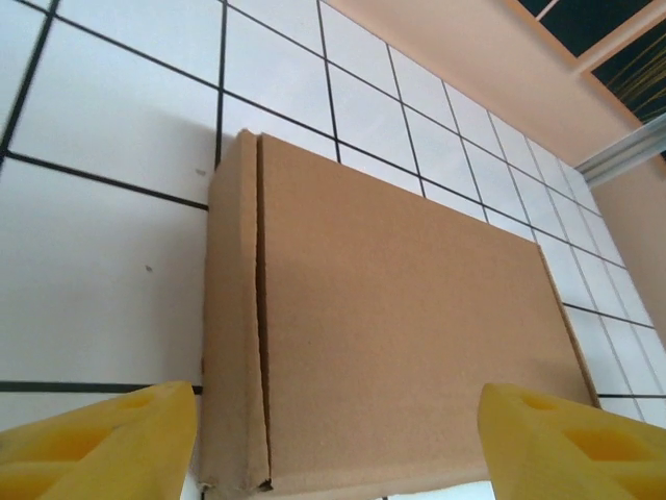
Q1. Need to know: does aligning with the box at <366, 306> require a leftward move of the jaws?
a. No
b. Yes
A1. a

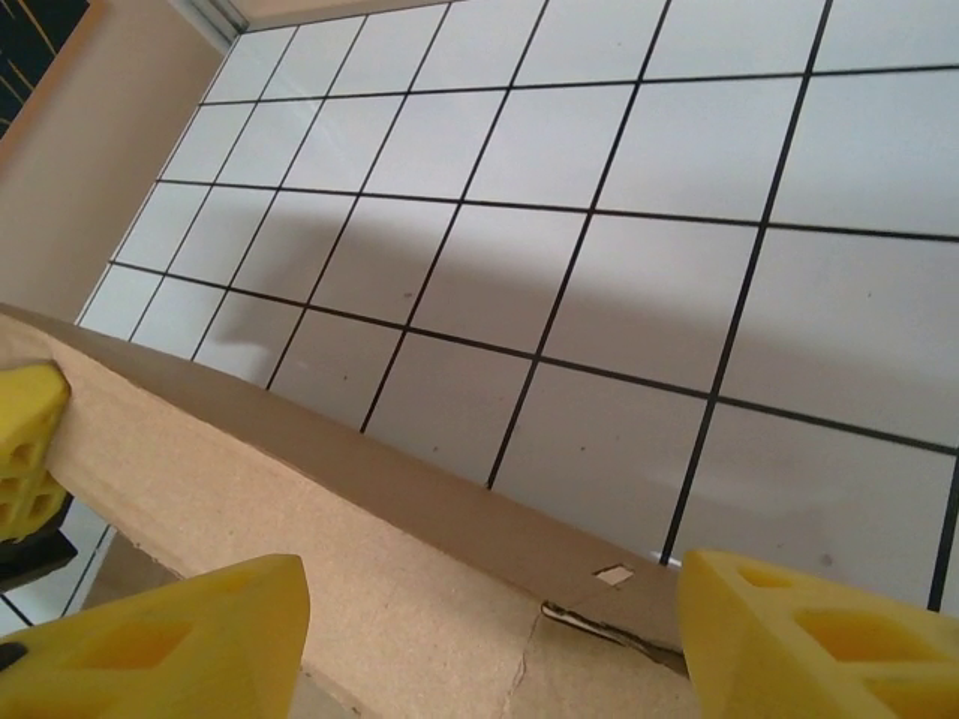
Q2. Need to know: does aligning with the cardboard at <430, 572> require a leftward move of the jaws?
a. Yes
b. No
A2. a

